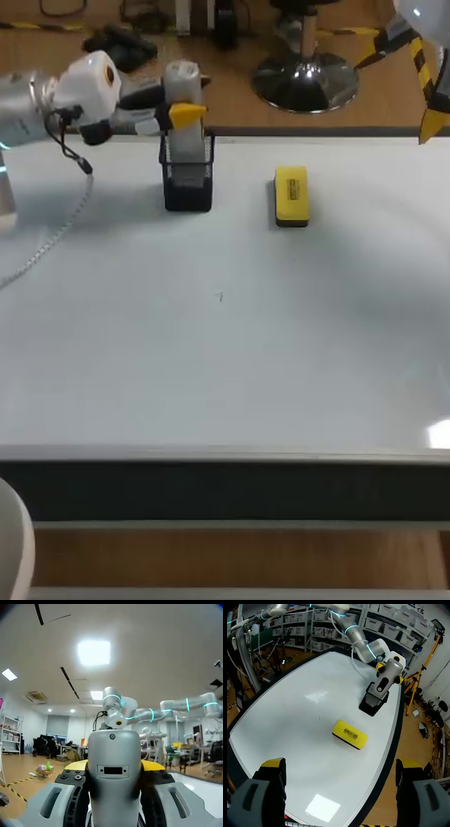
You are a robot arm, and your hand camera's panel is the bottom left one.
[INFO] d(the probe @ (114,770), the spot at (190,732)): 569 centimetres.
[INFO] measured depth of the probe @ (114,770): 7 centimetres.
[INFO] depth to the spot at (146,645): 141 centimetres.
